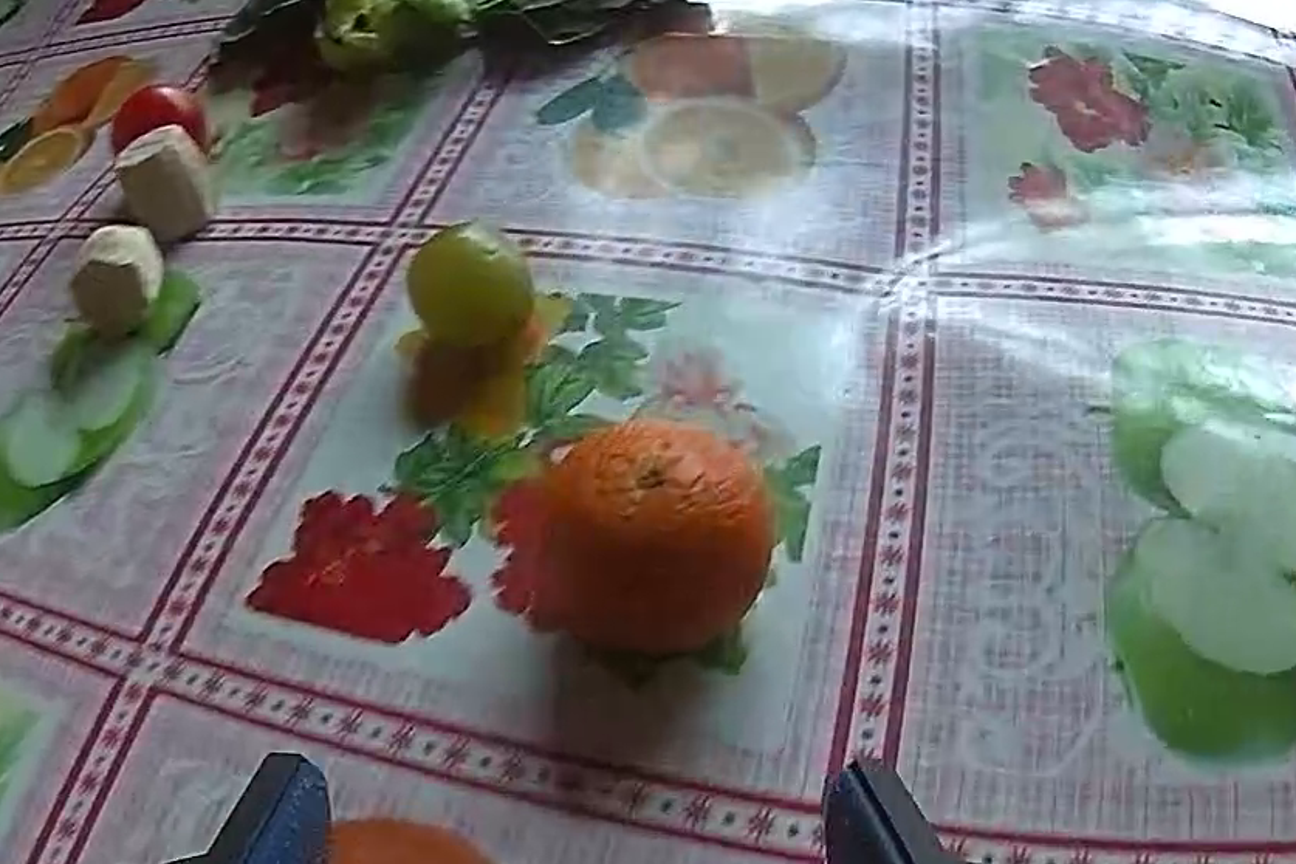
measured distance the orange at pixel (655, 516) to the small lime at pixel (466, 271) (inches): 3.1
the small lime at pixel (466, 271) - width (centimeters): 2.6
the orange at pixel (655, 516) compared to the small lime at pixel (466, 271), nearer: orange
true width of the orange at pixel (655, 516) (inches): 1.3
